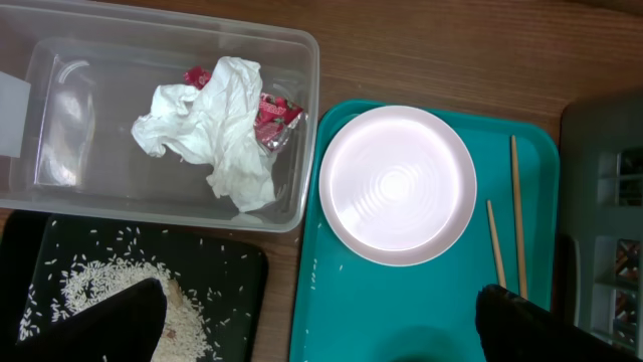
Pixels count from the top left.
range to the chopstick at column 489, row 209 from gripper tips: 37.3 centimeters
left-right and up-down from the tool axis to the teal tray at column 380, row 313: right: 6.9 centimeters and down: 23.8 centimeters
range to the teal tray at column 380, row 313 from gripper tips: 32.3 centimeters
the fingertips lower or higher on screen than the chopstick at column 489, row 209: lower
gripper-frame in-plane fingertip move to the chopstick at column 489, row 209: right: 20.8 centimeters and down: 13.6 centimeters
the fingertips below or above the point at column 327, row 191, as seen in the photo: below
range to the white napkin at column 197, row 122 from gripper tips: 30.0 centimeters
